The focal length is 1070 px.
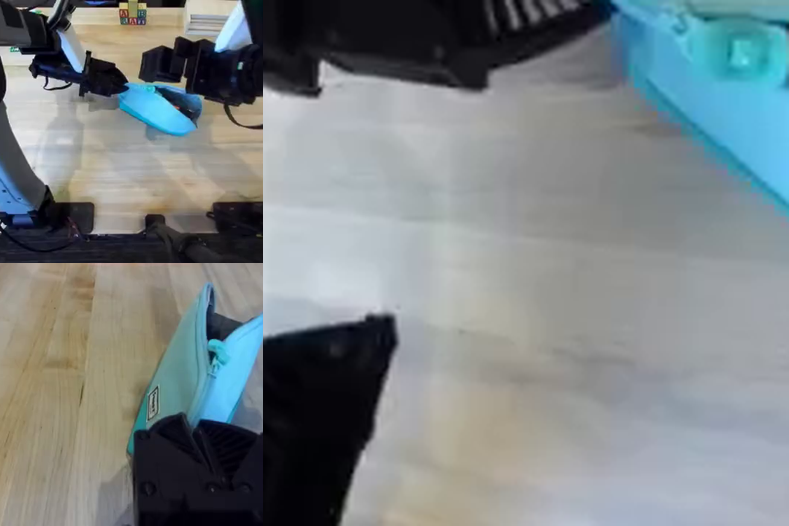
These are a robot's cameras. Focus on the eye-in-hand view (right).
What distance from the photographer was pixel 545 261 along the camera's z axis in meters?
0.454

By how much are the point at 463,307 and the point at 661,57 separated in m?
0.166

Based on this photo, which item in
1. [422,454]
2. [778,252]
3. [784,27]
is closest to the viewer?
[784,27]

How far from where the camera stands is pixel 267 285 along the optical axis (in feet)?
1.779

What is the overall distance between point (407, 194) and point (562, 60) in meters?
0.100

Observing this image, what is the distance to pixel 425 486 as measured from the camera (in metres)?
0.499

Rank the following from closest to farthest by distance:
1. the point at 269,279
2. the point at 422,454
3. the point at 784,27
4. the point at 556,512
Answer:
the point at 784,27 < the point at 556,512 < the point at 422,454 < the point at 269,279

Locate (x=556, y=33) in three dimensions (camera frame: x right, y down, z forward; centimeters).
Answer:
(1.0, -7.4, 34.4)

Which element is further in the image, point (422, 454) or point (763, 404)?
point (422, 454)

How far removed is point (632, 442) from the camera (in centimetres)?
43.8

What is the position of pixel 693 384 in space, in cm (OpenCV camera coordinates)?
(6.7, 4.8, 42.0)

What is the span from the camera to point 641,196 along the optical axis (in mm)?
427

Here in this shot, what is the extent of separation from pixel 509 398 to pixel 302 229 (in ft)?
0.454

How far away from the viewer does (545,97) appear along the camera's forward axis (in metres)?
0.447

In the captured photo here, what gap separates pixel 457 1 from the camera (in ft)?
1.110

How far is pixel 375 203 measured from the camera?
50.1 centimetres

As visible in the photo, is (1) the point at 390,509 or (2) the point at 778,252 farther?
(1) the point at 390,509

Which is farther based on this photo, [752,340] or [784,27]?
[752,340]

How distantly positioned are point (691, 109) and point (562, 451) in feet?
0.546

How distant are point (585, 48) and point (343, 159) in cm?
13.8

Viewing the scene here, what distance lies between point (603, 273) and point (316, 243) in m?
0.156

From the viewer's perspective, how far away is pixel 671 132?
0.417 metres

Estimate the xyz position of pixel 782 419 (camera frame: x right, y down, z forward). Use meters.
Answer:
(0.098, 0.060, 0.401)
